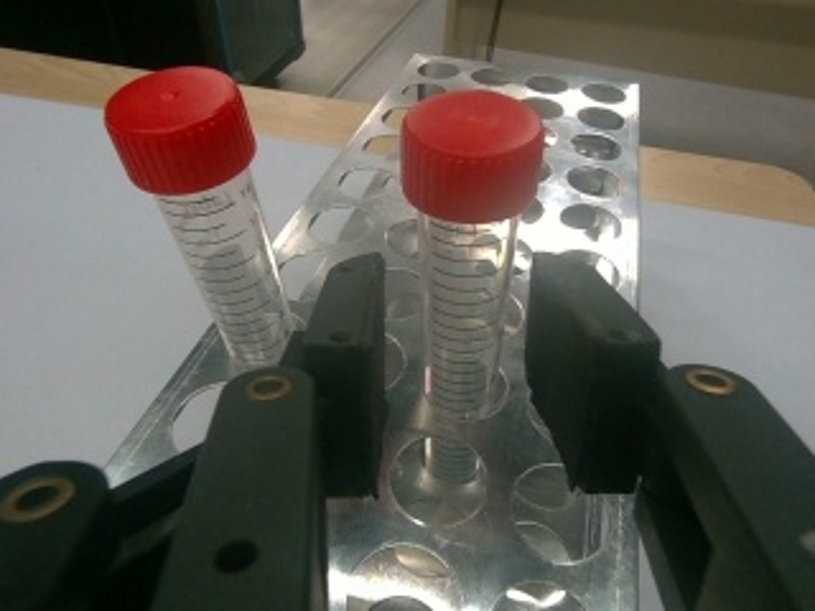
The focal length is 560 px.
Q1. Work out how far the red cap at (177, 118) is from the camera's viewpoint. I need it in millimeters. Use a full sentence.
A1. The camera is separated from the red cap at (177, 118) by 81 mm.

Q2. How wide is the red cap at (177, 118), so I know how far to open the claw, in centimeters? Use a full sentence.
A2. Edge to edge, the red cap at (177, 118) spans 2.0 cm.

